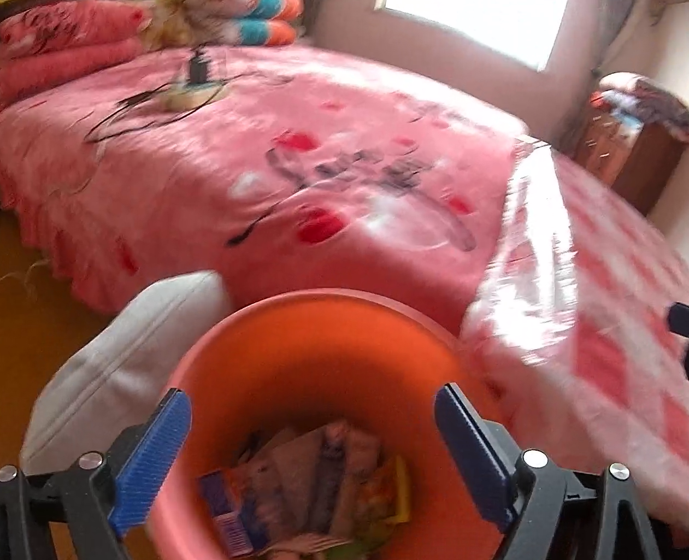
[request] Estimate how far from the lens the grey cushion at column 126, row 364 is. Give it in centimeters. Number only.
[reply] 19.8
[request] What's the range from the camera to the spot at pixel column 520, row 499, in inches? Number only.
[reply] 2.3
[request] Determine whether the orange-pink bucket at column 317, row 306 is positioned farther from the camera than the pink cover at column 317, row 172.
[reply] no
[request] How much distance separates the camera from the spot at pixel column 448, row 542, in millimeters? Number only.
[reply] 163
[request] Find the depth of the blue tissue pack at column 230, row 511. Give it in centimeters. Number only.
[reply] 18.9
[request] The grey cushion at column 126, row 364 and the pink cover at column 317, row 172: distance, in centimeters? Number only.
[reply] 32.4
